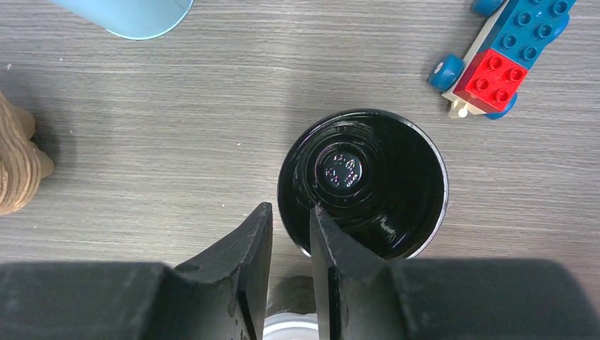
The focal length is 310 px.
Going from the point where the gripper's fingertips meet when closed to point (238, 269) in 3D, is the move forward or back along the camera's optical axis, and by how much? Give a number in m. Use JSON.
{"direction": "back", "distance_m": 0.078}

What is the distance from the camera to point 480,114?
258 mm

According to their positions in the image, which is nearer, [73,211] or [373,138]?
[373,138]

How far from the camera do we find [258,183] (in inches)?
10.83

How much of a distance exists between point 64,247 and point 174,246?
0.110 metres

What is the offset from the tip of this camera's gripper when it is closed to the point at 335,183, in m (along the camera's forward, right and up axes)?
(0.079, 0.032, 0.011)

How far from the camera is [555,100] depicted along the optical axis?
253 millimetres

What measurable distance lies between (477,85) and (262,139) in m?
0.168

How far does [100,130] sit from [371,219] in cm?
24.7

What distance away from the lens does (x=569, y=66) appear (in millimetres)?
249

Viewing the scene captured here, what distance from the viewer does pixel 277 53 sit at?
10.12 inches

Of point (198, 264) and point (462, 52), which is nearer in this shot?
point (198, 264)

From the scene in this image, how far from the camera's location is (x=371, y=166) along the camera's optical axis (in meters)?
0.219

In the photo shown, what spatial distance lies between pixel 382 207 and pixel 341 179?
3.7cm

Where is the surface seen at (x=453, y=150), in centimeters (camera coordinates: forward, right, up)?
(26.3, 13.6, 2.0)

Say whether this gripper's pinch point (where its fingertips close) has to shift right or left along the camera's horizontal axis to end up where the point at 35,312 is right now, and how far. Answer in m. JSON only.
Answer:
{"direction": "left", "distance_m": 0.023}

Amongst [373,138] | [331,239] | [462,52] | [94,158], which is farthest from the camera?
[94,158]

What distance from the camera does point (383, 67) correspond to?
255 millimetres

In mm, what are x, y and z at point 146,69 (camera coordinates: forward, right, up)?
(264, -130, 90)

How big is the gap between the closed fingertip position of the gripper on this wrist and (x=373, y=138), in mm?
89

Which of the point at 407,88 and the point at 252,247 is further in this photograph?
the point at 407,88

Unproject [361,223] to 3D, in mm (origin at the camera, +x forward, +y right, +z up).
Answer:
(212, 45, -34)

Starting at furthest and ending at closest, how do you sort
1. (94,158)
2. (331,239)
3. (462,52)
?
(94,158) > (462,52) > (331,239)

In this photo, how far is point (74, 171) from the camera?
0.281m

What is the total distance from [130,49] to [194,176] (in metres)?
0.122

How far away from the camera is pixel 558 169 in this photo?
262 mm

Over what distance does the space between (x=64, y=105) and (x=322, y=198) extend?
0.806 feet
